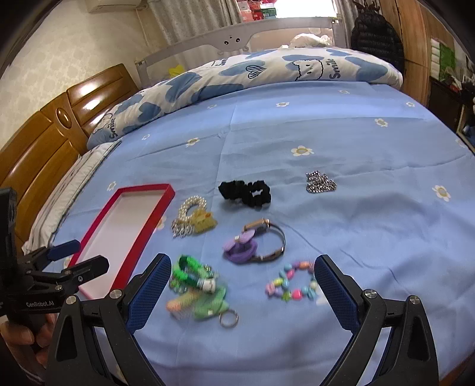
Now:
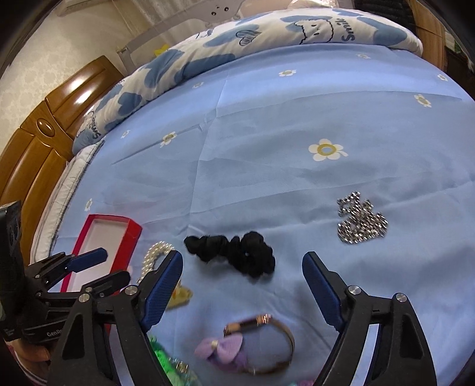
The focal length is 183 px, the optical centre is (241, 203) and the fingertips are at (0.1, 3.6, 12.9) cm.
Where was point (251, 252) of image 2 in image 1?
[259, 189]
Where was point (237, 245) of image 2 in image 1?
[250, 187]
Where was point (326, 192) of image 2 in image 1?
[299, 170]
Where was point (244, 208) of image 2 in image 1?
[251, 177]
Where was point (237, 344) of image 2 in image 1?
[251, 234]
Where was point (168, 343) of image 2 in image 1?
[196, 255]
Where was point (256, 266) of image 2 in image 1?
[260, 199]
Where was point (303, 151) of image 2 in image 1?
[288, 151]
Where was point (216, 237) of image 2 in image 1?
[239, 182]
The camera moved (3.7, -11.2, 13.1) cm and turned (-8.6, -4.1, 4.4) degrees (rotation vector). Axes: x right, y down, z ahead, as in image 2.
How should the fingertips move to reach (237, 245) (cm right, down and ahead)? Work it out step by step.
In image 1: (250, 187)
Lens distortion: small
With the camera's turn undone = (250, 187) rotated by (8.6, 4.1, -4.4) degrees = (261, 157)
Disparity in y = 157 − 245 = -88 px
Pixels from centre = 157 − 203 = -46 px
Depth = (focal length × move down − pixels from centre × move ahead) ÷ disparity = (183 × (-11.2) − (-46) × 13.1) ÷ (-88) = (-2049.6 − (-602.6)) ÷ (-88) = -1447 ÷ (-88) = 16.4 cm
Right of the camera = (x − centre x) × depth ÷ focal length = (237 − 241) × 16.4 ÷ 183 = -0.4 cm
Down from the camera = (y − centre y) × depth ÷ focal length = (245 − 203) × 16.4 ÷ 183 = 3.8 cm
From the fingertips = (right, down, depth) − fingertips = (-0.4, 3.8, 16.4) − (0.1, 3.6, 12.9) = (-0.5, 0.2, 3.5) cm
Between the fingers? no
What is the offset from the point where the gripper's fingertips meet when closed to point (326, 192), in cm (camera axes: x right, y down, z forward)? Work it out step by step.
In image 1: (299, 170)
Lens distortion: small
With the camera's turn undone = (299, 170) rotated by (8.6, 4.1, -4.4) degrees = (313, 134)
Disparity in y = 134 − 192 = -58 px
Pixels from centre = 134 − 203 = -69 px
Depth = (focal length × move down − pixels from centre × move ahead) ÷ disparity = (183 × (-11.2) − (-69) × 13.1) ÷ (-58) = (-2049.6 − (-903.9)) ÷ (-58) = -1145.7 ÷ (-58) = 19.8 cm
Right of the camera ≈ 10.0 cm
Down from the camera ≈ -1.3 cm
From the fingertips = (right, down, depth) − fingertips = (10.0, -1.3, 19.8) − (0.1, 3.6, 12.9) = (9.9, -4.9, 6.9) cm
Between the fingers? no
